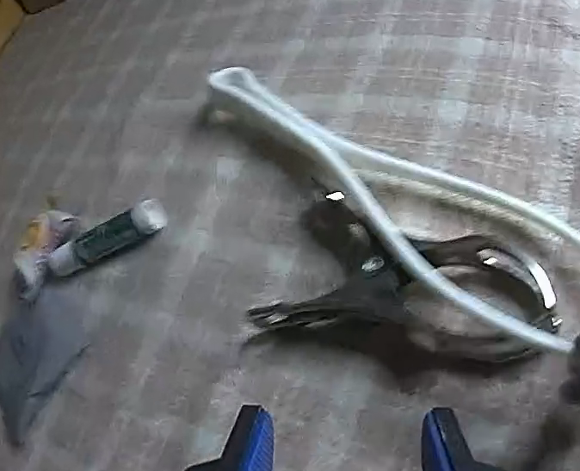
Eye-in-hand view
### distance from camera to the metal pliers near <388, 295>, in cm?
22.5

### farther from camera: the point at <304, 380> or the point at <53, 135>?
point at <53, 135>

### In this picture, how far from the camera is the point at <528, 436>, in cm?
17.5

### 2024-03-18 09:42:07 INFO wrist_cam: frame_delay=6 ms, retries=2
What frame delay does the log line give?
6 ms

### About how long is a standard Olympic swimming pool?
A standard Olympic swimming pool is 50 metres long.

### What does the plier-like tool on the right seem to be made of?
It seems to be made of shiny metal.

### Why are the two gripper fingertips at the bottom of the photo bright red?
They aren't red; the gripper fingertips are blue.

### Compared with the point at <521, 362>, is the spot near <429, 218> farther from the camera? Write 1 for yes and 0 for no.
1

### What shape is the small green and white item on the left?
It is a cylinder, like a short tube.

